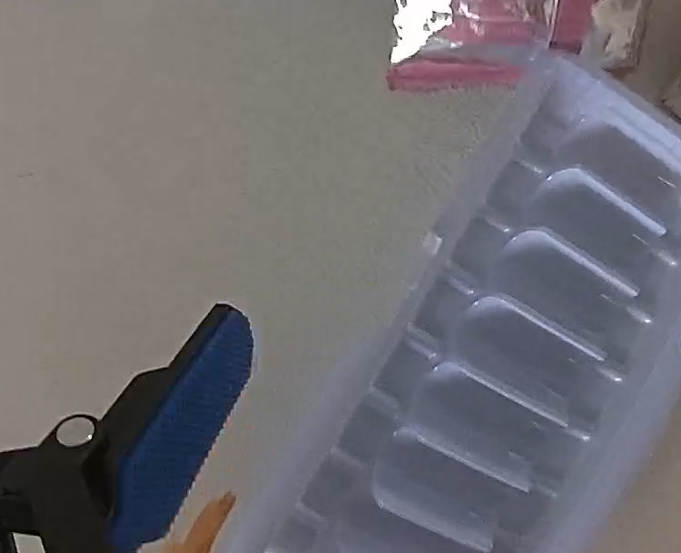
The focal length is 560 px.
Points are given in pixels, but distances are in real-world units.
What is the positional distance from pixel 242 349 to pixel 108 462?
0.140 feet

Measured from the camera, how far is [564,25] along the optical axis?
0.124 metres

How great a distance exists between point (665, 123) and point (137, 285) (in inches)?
5.78

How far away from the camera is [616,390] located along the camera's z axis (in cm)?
13.8

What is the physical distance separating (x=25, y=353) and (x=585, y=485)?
0.153m

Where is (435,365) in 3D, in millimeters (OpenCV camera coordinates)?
(23, 22, 136)

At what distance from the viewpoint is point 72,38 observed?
0.137m

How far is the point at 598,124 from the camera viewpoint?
5.37 inches

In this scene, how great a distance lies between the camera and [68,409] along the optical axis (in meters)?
0.133

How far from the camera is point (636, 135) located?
0.445 ft

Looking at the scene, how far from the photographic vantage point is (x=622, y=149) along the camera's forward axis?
0.137 meters

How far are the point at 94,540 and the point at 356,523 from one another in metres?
0.086

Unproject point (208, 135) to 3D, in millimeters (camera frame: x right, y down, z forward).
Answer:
(-34, -34, 136)

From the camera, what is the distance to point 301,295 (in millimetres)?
137

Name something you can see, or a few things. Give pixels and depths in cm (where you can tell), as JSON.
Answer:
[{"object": "white tabletop", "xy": [103, 146], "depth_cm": 13.6}, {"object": "clear plastic tray", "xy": [503, 401]}]
